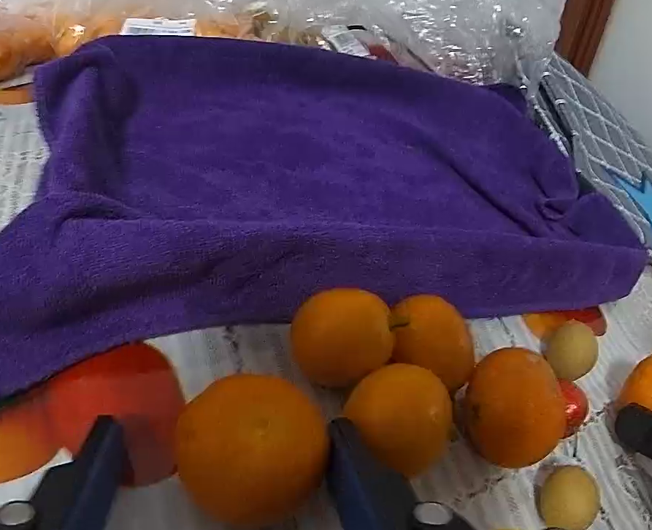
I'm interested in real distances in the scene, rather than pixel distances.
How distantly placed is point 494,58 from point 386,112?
0.176 metres

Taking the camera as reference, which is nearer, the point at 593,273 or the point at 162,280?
the point at 162,280

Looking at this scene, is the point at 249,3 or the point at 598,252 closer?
the point at 598,252

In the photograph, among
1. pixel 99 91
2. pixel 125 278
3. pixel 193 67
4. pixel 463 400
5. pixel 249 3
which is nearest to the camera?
pixel 125 278

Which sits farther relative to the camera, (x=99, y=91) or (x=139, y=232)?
(x=99, y=91)

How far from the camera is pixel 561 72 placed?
45.6 centimetres

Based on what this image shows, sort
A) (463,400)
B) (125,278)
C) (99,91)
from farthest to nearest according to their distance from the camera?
(99,91) → (463,400) → (125,278)

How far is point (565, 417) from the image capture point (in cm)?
13.5

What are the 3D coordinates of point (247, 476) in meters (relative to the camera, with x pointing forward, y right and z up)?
(0.093, -0.016, -0.048)

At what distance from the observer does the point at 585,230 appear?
0.951ft

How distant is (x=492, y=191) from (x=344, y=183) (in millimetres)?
107

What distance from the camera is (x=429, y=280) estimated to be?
16.8 cm

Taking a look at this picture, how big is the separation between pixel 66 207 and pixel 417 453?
0.122 m

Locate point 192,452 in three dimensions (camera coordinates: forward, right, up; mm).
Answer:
(96, -30, -44)

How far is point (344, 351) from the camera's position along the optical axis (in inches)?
5.13

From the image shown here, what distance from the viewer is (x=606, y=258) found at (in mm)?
215

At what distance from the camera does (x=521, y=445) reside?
5.01 inches

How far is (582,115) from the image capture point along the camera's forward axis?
42.9cm

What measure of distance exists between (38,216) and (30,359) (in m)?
0.044

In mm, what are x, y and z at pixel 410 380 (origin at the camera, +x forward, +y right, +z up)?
(123, 25, -32)

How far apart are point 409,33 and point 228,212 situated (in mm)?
311

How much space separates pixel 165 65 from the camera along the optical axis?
0.851 ft

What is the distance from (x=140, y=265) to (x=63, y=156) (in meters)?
0.062
